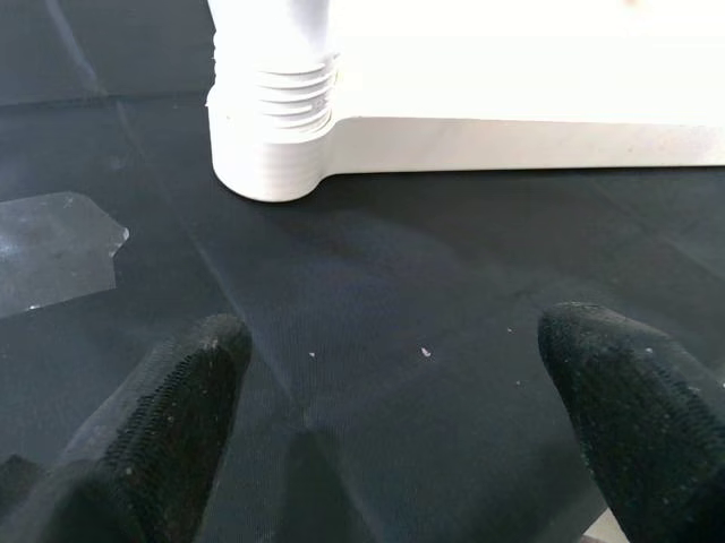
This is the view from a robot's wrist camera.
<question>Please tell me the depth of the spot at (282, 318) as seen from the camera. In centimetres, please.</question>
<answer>About 17.4 centimetres from the camera.</answer>
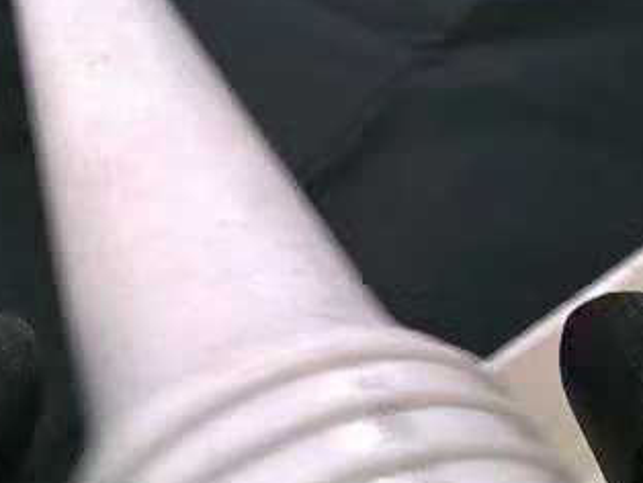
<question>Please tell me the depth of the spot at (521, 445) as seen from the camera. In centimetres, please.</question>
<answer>About 8.1 centimetres from the camera.</answer>
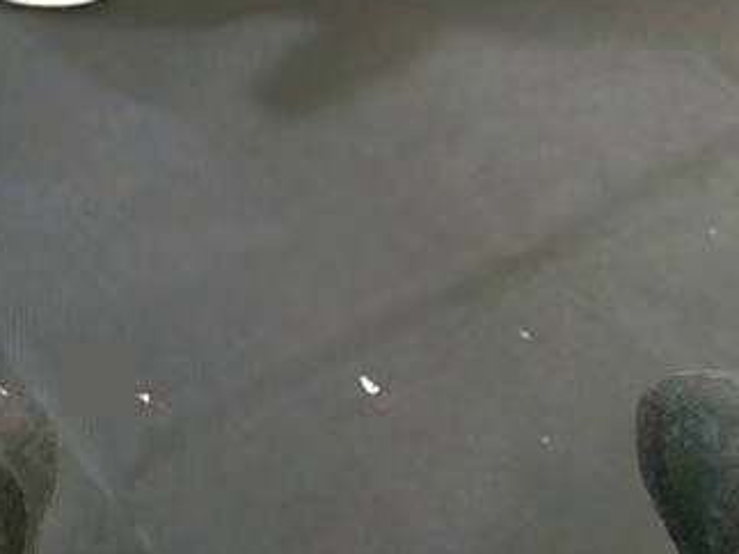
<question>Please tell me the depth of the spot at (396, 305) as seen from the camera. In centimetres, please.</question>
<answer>About 22.1 centimetres from the camera.</answer>
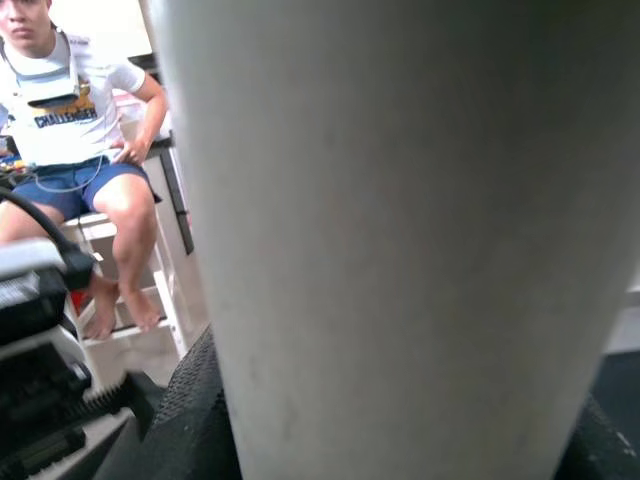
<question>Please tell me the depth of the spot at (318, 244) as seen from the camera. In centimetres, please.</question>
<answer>About 4.7 centimetres from the camera.</answer>
